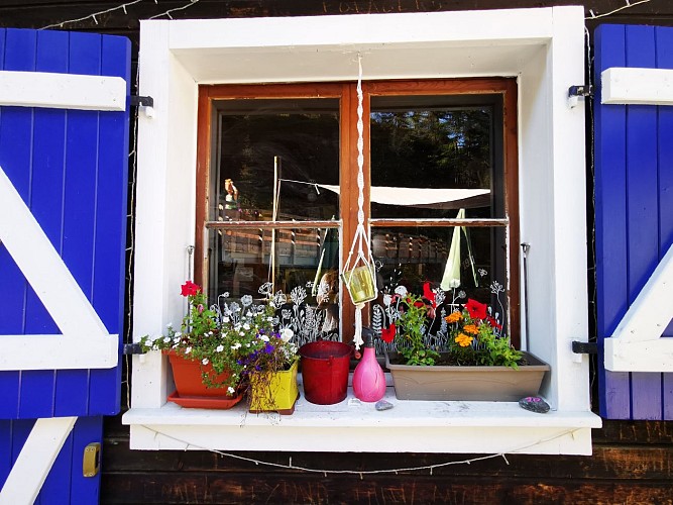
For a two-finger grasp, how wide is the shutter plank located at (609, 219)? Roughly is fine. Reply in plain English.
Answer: Close to 66 mm.
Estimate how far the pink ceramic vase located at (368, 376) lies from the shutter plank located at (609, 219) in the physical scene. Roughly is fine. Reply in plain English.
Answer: Somewhere around 709 mm.
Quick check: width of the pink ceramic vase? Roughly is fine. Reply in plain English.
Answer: That'd be about 82 mm.
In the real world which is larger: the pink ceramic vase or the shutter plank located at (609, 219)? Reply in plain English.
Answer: The shutter plank, at its longest.
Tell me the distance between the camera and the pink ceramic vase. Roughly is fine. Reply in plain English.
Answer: Roughly 1214 mm from the viewpoint.
